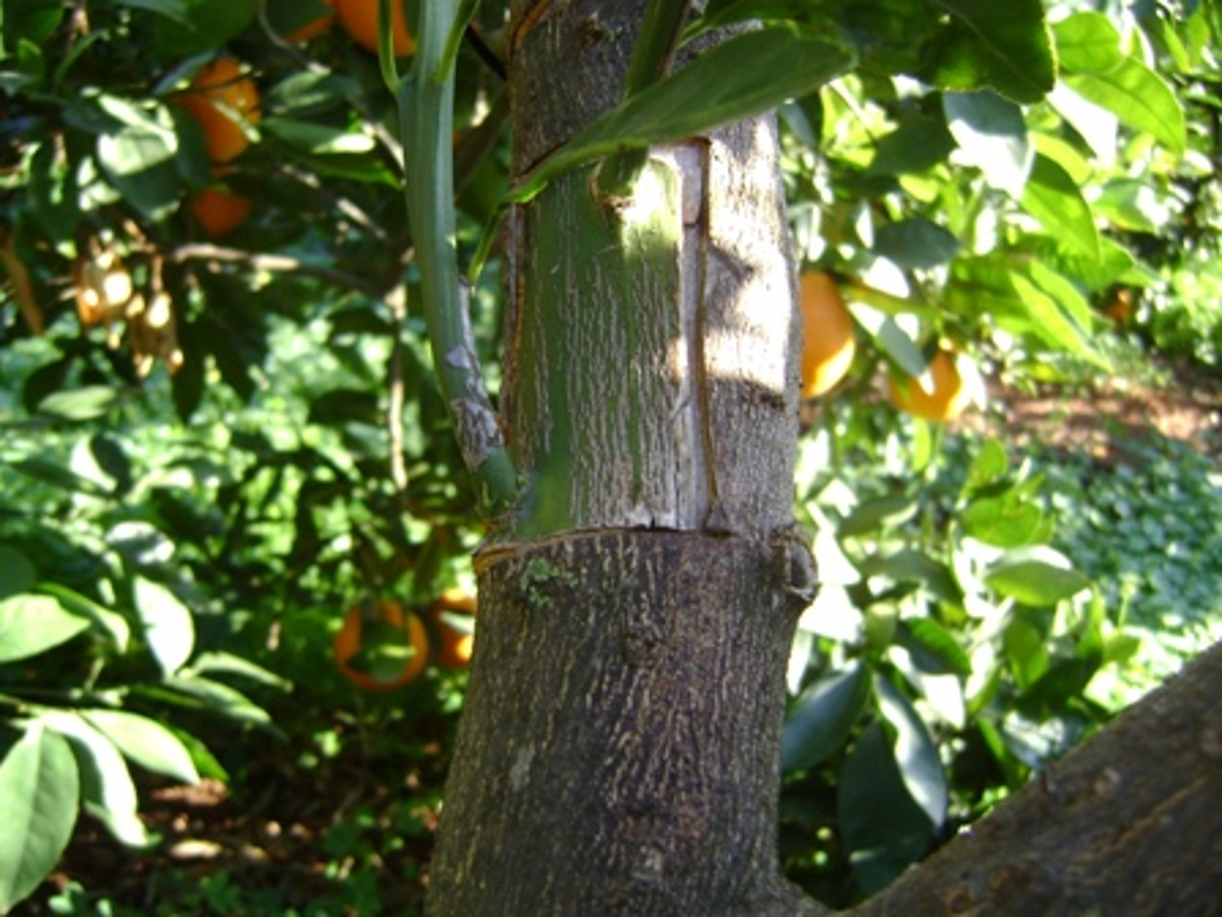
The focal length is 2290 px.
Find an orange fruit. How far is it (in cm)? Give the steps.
Location: (825, 334)
Edge pixels: (825, 274), (825, 391)
Size in the image = 391 - 274 = 117 px
Real size ≈ 6.5 cm
Distance from the camera = focal length * real size / size in the image = 2290 * 6.5 / 117 = 127.2 cm
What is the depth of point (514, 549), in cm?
83.9
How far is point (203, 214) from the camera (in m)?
1.48
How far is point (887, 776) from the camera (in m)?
1.33
